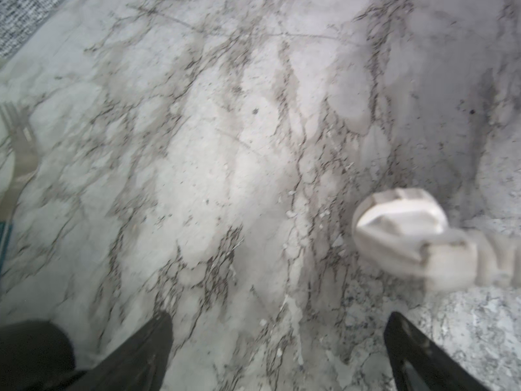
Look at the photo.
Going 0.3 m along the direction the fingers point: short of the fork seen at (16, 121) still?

no

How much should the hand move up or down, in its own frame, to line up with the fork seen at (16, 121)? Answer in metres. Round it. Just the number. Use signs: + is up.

0.05

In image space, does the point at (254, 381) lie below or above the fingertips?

below

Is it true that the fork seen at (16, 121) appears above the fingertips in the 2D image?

yes

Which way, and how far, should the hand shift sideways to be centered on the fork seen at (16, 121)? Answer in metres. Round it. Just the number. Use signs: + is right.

-0.26

